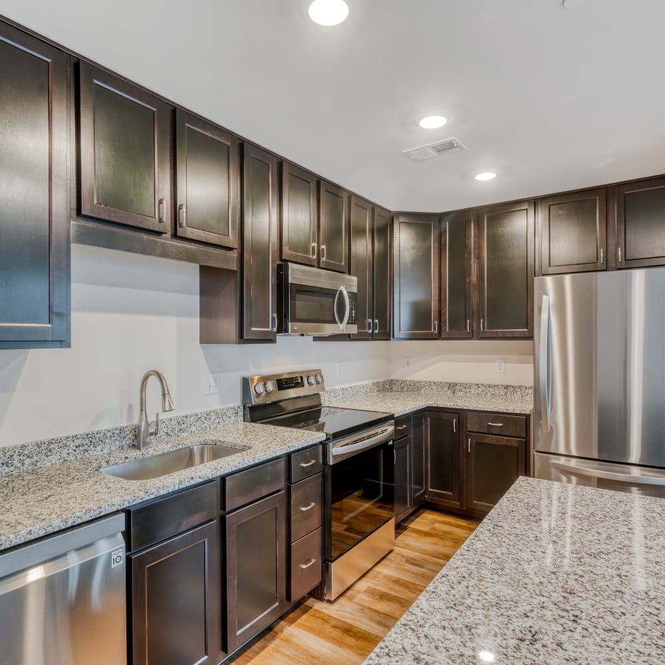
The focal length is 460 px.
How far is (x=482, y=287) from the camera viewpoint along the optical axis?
351 cm

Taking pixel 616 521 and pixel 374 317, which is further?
pixel 374 317

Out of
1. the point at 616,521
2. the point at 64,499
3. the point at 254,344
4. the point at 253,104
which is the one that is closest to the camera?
the point at 616,521

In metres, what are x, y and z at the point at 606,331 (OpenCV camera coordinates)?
(1.61, -0.01, 2.67)

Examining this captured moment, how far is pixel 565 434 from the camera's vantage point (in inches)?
111

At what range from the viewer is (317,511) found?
2324mm

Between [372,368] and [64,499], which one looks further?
[372,368]

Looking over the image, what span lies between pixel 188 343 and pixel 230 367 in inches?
12.8

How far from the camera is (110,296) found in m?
2.04

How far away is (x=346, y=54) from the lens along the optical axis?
63.9 inches

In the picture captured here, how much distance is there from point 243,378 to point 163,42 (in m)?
1.70

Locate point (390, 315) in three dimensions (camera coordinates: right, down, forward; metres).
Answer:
(0.46, -0.13, 3.62)

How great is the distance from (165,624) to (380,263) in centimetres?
266

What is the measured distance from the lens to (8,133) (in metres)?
1.44

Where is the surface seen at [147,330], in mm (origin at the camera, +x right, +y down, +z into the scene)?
(-896, -11, 2203)

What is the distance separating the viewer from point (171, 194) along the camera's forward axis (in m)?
1.97

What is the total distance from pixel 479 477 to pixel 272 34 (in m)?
2.98

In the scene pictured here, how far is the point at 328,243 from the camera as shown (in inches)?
116

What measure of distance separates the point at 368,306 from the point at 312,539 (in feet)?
5.50

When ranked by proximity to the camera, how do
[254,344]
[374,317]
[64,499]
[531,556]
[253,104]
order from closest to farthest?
[531,556] < [64,499] < [253,104] < [254,344] < [374,317]

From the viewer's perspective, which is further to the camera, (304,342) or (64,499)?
(304,342)

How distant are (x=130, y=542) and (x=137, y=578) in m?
0.13

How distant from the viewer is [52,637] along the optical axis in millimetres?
1273
